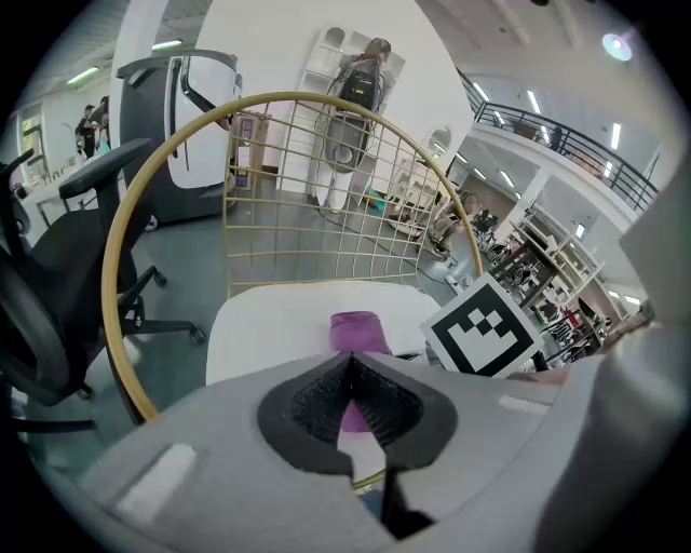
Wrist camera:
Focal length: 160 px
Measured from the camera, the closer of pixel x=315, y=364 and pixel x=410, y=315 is pixel x=315, y=364.
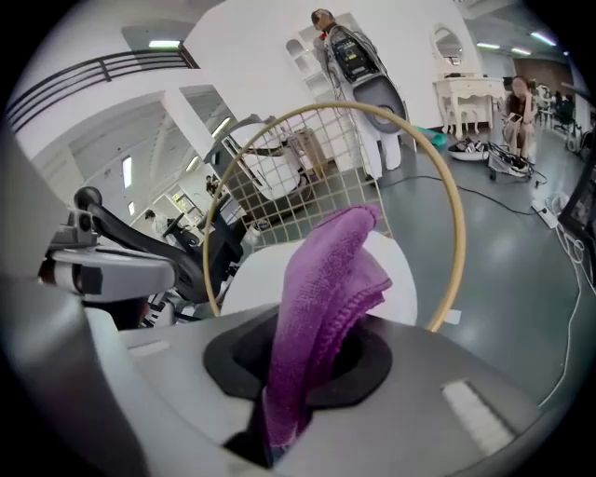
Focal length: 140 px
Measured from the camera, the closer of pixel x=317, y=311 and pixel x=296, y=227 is pixel x=317, y=311.
